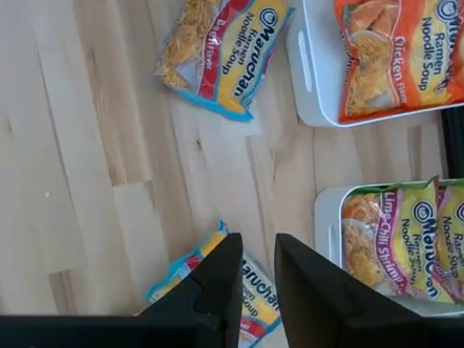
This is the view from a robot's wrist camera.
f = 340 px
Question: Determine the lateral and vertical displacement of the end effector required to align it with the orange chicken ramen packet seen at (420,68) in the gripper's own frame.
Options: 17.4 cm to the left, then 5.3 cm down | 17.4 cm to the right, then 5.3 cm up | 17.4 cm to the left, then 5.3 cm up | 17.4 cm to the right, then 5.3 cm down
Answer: 17.4 cm to the right, then 5.3 cm up

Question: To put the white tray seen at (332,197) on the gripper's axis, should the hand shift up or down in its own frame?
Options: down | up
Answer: down

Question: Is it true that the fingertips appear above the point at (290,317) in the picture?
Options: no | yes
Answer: yes

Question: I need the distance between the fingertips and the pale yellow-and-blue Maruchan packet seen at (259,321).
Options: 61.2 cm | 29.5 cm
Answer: 29.5 cm

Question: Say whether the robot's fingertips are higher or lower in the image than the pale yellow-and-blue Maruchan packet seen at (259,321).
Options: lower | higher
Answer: higher

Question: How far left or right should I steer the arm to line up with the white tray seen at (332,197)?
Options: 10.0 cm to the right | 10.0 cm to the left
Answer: 10.0 cm to the right

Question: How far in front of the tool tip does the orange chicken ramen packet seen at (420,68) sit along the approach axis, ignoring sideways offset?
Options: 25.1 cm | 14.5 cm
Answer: 25.1 cm

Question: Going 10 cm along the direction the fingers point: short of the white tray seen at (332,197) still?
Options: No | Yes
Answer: Yes

